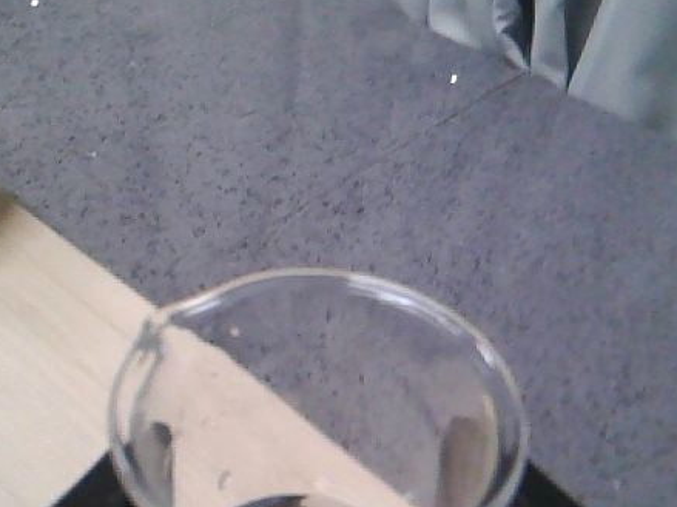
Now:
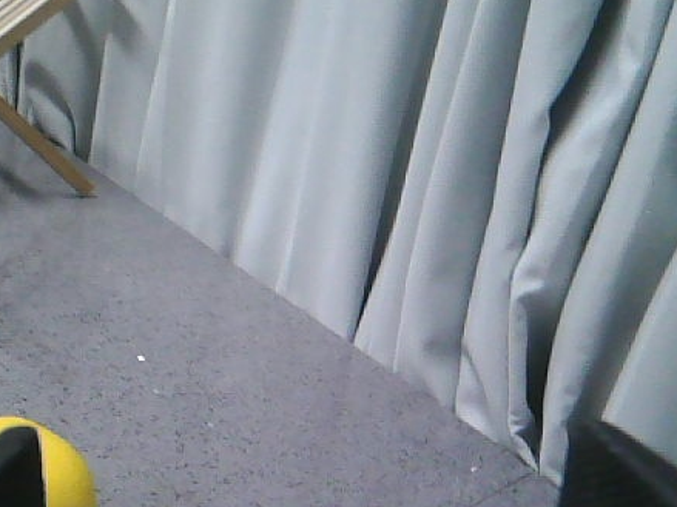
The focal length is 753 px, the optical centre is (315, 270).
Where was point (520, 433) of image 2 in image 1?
[507, 31]
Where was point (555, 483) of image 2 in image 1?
[551, 79]
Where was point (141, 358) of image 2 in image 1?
[34, 2]
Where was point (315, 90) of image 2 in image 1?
out of view
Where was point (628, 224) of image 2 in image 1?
out of view
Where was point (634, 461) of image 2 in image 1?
on the gripper
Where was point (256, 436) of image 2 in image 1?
[192, 70]
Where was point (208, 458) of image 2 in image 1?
[136, 96]
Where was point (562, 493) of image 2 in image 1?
on the gripper
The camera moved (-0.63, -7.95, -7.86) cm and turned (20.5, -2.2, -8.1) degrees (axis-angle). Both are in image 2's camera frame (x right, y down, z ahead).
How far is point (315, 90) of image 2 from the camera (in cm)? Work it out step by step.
Match in image 1: out of view, so can't triangulate
Depth ≈ 71.2 cm
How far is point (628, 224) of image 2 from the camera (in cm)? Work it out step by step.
Match in image 1: out of view, so can't triangulate
Depth ≈ 48.5 cm
